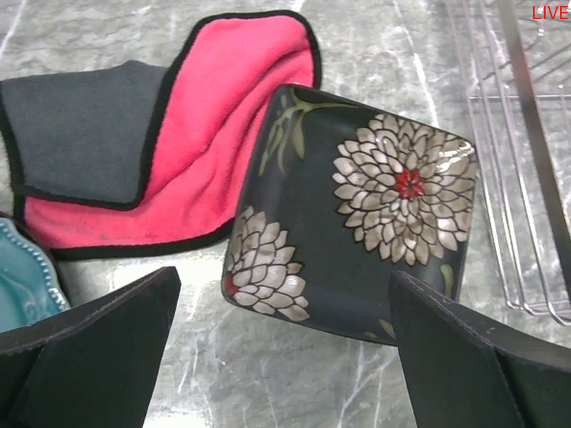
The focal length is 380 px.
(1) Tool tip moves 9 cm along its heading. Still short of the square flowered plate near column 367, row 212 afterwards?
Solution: yep
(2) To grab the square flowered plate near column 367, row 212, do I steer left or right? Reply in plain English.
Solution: Easy: right.
